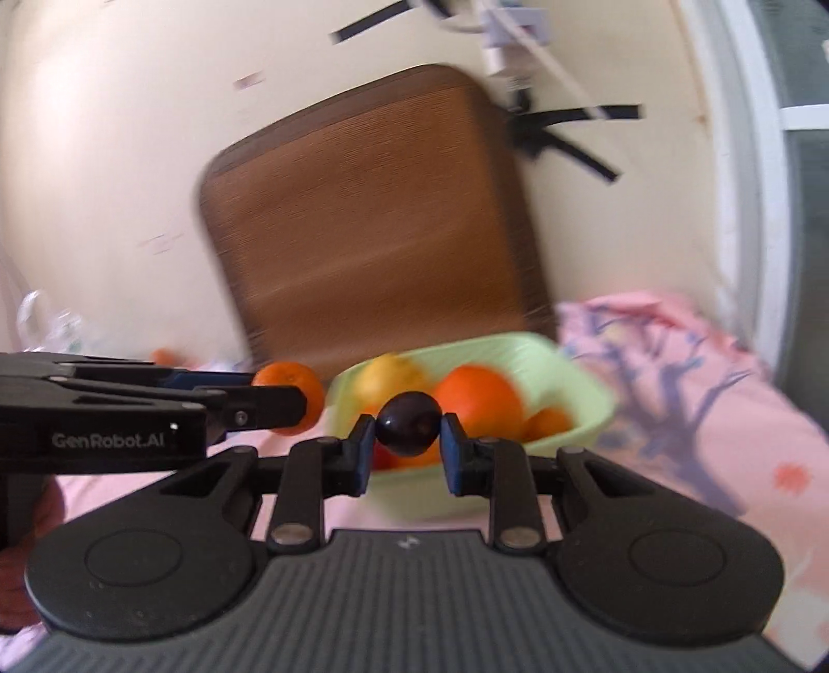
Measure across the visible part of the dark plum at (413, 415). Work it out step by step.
Actual size ≈ 2.5 cm
Endpoints: (389, 450), (429, 395)
Size in pixels = √((429 - 389)² + (450 - 395)²) = 68 px
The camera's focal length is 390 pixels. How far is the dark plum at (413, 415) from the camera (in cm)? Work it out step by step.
Distance = focal length × actual size / size in pixels = 390 × 2.5 / 68 = 14.3 cm
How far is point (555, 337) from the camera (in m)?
0.383
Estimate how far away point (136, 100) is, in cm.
38.5
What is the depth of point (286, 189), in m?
0.400
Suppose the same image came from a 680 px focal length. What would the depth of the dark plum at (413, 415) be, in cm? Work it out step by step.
Distance = focal length × actual size / size in pixels = 680 × 2.5 / 68 = 25.0 cm
